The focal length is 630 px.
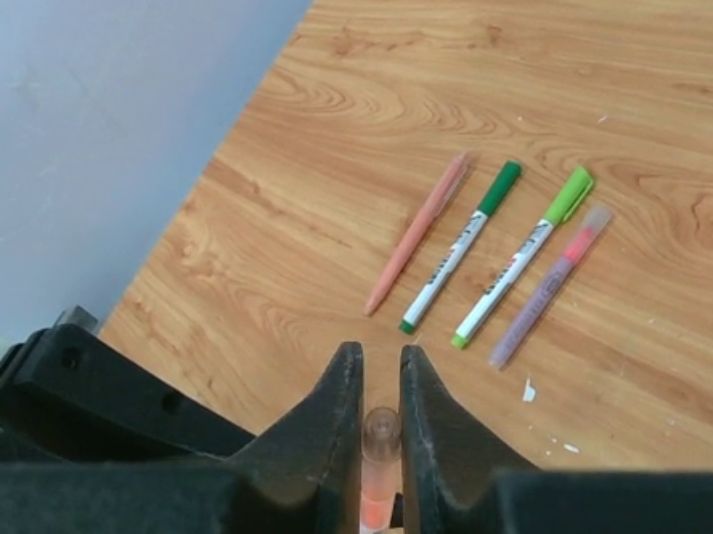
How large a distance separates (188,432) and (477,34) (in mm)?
444

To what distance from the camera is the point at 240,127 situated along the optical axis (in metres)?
0.703

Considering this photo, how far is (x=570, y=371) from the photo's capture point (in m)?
0.354

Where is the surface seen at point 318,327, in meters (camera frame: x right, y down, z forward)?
(-0.029, 0.048, 0.495)

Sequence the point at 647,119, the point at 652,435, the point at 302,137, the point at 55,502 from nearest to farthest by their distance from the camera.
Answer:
the point at 55,502, the point at 652,435, the point at 647,119, the point at 302,137

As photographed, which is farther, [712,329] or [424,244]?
[424,244]

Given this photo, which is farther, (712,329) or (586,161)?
(586,161)

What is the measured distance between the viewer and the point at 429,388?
0.366 feet

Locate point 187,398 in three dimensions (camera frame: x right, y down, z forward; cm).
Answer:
(-5.2, 4.1, 19.6)

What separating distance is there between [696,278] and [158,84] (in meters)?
0.591

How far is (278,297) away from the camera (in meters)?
0.541

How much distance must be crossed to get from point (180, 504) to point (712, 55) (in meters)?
0.444

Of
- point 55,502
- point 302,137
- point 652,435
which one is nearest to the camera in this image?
point 55,502

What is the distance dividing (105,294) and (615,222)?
23.68 inches

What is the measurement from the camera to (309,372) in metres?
0.481

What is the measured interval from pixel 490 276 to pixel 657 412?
0.139m

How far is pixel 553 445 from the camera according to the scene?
343 mm

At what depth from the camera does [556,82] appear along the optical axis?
1.479ft

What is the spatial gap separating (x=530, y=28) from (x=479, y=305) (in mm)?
240

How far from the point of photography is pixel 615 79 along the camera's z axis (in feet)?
1.377

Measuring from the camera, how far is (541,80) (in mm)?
460

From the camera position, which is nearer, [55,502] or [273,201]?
[55,502]

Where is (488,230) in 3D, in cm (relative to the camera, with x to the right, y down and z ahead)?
(9.3, -2.6, 43.3)
